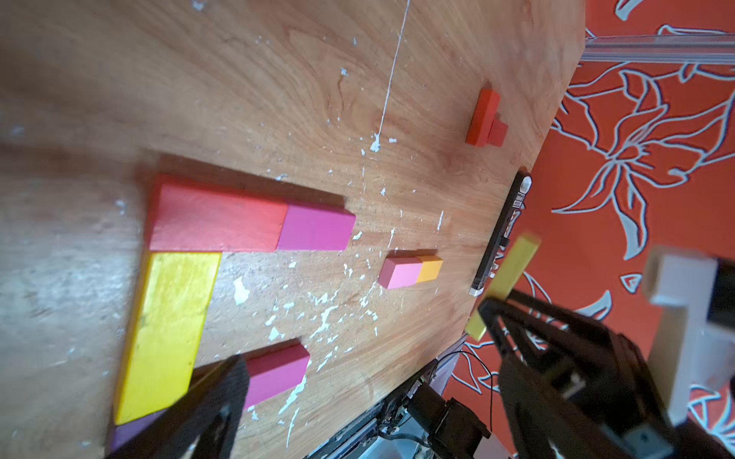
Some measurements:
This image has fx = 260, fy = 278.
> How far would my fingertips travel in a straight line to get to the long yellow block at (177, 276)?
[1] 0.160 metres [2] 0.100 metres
2
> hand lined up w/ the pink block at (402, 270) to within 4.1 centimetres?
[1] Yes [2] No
2
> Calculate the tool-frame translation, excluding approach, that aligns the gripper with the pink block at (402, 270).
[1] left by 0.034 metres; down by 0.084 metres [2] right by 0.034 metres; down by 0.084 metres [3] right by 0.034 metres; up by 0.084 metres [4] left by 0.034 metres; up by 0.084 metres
2
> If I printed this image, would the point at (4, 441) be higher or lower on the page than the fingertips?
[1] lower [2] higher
1
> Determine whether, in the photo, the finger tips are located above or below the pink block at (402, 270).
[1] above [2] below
2
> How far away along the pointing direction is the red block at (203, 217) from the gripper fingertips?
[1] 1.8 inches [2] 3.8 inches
1
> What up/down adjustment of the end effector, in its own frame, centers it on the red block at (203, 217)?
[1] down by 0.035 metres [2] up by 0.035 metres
2
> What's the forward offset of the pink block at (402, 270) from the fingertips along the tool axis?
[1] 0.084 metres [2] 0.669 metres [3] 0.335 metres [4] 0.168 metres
4
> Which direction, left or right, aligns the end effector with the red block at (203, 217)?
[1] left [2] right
1
